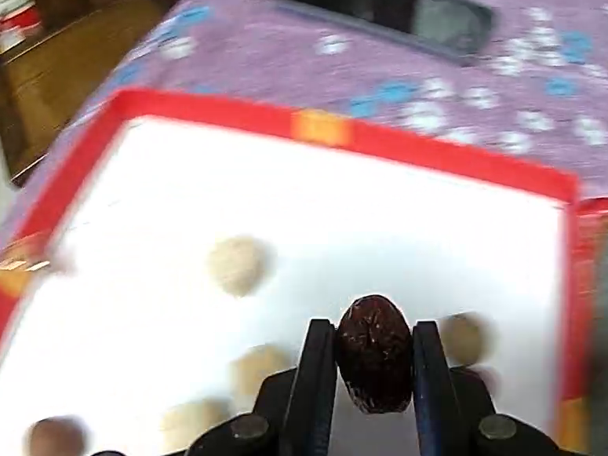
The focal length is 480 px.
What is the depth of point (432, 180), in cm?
25.4
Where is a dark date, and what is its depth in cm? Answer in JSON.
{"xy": [376, 364], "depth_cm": 11.1}
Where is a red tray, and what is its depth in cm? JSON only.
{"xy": [347, 135], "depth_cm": 24.7}
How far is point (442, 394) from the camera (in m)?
0.090
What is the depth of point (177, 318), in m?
0.201
